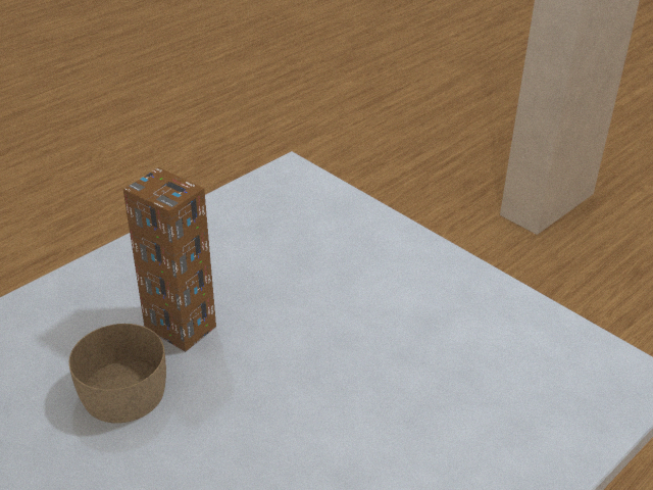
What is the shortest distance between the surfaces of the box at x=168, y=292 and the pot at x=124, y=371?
Approx. 1.6 inches

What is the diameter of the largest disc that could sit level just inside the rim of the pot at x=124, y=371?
Approx. 4.3 inches

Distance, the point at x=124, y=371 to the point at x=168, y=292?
Approx. 4.5 inches

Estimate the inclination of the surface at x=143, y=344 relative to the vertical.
Approx. 4°

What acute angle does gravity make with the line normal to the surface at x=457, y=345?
Approx. 0°

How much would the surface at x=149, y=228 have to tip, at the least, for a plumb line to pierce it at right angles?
Approx. 90°

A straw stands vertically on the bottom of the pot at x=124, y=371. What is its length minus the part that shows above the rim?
Approx. 2.3 inches

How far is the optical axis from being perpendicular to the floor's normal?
Approx. 38°

